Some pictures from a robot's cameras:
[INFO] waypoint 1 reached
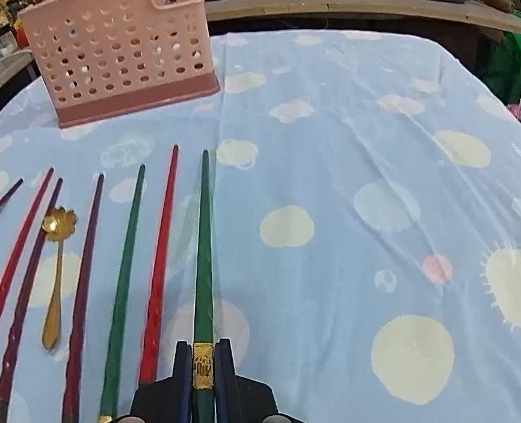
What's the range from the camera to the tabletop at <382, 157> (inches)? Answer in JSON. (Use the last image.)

{"estimate_in": 10.7}

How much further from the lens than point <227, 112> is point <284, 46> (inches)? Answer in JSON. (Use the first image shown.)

{"estimate_in": 5.3}

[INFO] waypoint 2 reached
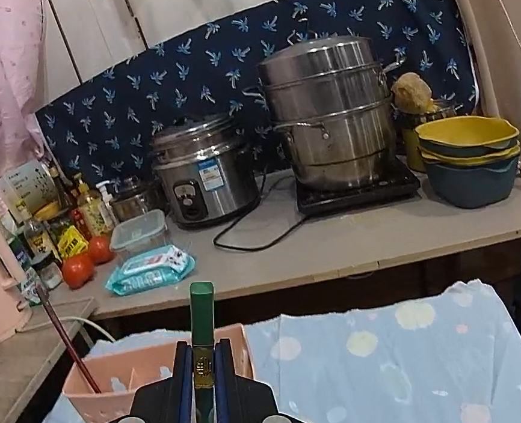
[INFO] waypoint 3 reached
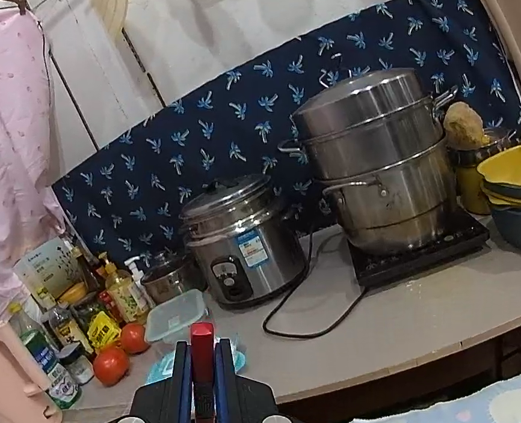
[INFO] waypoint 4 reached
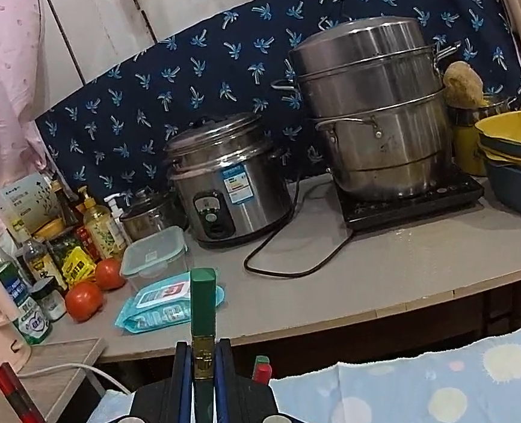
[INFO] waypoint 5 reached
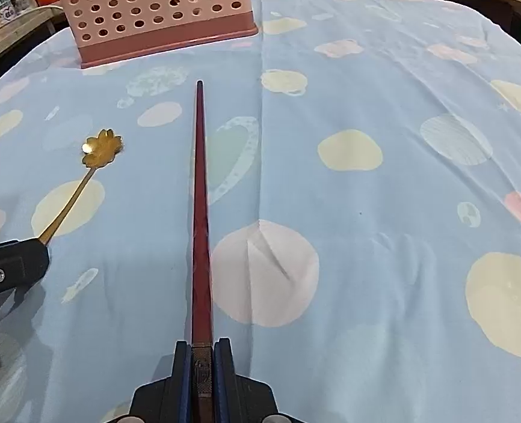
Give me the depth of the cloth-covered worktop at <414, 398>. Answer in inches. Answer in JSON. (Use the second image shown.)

{"estimate_in": 14.1}

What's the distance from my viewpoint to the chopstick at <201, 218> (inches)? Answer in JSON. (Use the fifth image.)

{"estimate_in": 6.3}

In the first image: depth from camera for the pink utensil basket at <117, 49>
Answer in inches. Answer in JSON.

{"estimate_in": 12.9}

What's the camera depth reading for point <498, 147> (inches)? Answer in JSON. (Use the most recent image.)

{"estimate_in": 7.4}

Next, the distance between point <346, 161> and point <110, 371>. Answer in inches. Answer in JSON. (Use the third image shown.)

{"estimate_in": 25.3}

